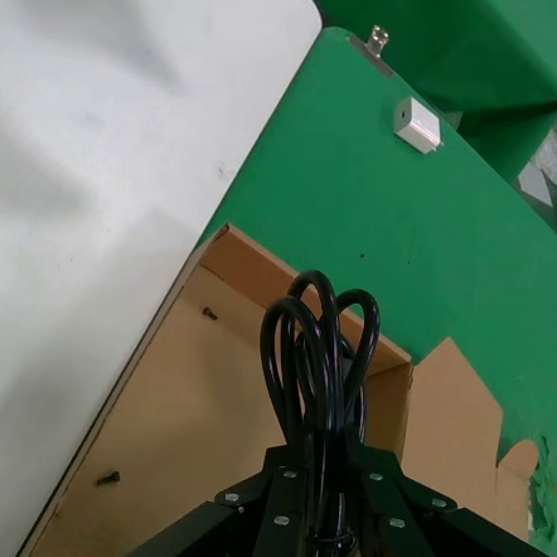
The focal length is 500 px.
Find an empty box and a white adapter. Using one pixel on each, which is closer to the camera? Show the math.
Empty box: at (174, 420), depth ≈ 29.6 cm
White adapter: at (419, 124), depth ≈ 57.0 cm
Depths: 29.6 < 57.0
Closer to the camera: empty box
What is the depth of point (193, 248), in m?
0.353
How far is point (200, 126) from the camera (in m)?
0.404
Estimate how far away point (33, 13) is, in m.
0.350
